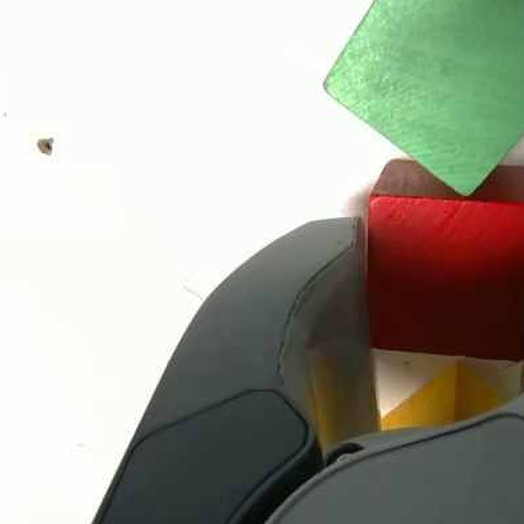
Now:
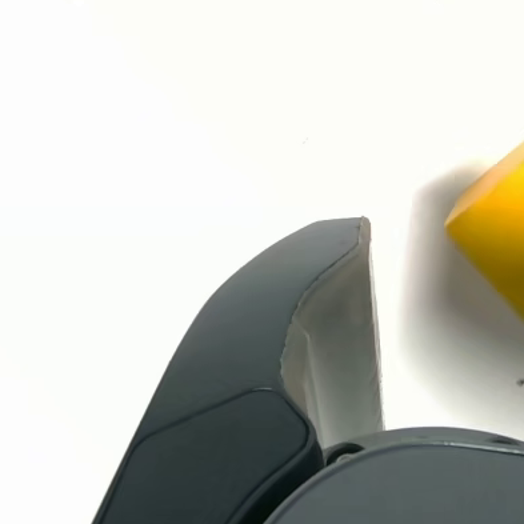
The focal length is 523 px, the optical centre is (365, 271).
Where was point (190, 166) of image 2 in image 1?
[106, 395]
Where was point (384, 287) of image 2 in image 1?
hidden
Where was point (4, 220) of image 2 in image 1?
out of view
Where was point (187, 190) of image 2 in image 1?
[106, 416]
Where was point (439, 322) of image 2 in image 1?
out of view
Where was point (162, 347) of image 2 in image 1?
out of view
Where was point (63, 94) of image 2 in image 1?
out of view
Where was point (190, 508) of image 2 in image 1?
on the gripper
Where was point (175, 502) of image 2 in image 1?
on the gripper
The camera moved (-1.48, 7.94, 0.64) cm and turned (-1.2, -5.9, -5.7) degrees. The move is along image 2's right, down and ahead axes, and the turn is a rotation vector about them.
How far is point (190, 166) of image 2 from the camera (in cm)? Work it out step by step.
Match in image 1: (106, 395)
Lens distortion: small
Without the rotation = (106, 395) rotated by (1.2, 5.9, 5.7) degrees = (161, 356)
Parallax in y = 356 - 166 = 190 px
Pixels from centre = 356 - 271 = 85 px
Depth = (focal length * move down - pixels from centre * move ahead) / parallax = (523 * 7.94 - 85 * 0.64) / 190 = (4152.62 - 54.4) / 190 = 4098.22 / 190 = 21.6 cm
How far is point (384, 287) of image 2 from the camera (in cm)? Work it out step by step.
Match in image 1: hidden, so can't triangulate
Depth by eye ≈ 20.7 cm
